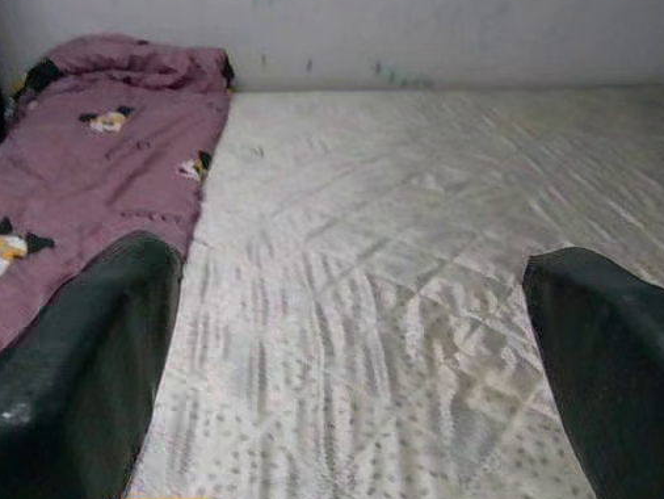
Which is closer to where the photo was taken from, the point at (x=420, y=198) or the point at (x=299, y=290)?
point at (x=299, y=290)
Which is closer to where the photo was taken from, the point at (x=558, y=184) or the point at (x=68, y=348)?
point at (x=68, y=348)
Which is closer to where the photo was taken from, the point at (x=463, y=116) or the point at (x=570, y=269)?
point at (x=570, y=269)
